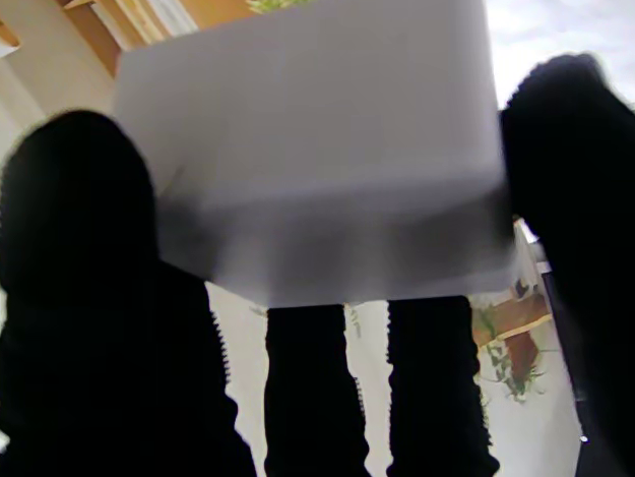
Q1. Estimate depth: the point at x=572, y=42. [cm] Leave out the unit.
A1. 149.0

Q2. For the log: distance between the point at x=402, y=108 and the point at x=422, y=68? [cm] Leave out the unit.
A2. 0.7

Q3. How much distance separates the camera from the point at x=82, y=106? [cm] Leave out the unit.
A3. 42.0

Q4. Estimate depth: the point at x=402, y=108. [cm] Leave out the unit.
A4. 7.7

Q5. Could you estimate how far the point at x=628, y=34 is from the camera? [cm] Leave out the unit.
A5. 143.8

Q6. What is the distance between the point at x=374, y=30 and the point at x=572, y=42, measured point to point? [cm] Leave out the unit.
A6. 165.1

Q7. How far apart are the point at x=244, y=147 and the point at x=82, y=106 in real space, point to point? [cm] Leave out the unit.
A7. 38.4

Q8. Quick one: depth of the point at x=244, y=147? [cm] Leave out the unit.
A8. 8.4

